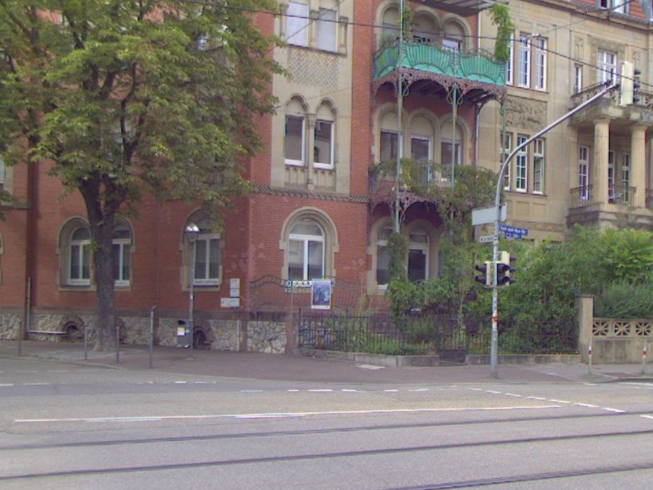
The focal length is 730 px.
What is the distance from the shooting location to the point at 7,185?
30.0m

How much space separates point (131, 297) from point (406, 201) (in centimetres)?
1072

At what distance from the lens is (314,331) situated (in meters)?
23.0

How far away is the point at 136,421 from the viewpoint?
889 centimetres

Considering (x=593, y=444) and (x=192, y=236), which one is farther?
(x=192, y=236)

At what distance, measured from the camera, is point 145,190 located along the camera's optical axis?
27297 millimetres

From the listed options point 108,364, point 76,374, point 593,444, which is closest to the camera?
point 593,444

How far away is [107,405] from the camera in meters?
10.4

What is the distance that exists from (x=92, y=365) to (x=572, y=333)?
1420 cm

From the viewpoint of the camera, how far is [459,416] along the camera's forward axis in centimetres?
969

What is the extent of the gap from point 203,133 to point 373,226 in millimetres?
8699

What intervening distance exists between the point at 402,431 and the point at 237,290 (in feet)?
53.6

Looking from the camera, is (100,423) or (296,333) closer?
(100,423)

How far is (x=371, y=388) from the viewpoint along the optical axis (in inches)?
525

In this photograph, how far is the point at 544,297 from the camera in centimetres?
2257

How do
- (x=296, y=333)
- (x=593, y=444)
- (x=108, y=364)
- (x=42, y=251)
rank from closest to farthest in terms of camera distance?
1. (x=593, y=444)
2. (x=108, y=364)
3. (x=296, y=333)
4. (x=42, y=251)

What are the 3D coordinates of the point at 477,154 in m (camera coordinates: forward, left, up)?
(28.62, -5.84, 3.35)

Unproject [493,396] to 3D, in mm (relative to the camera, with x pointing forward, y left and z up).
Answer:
(12194, -2828, -2453)

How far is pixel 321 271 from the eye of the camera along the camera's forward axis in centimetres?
2547

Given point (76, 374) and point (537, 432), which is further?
point (76, 374)

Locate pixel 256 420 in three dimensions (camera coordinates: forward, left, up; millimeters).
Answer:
(9088, 872, -2105)

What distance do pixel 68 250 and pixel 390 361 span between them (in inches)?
626

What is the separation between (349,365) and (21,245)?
1718 centimetres
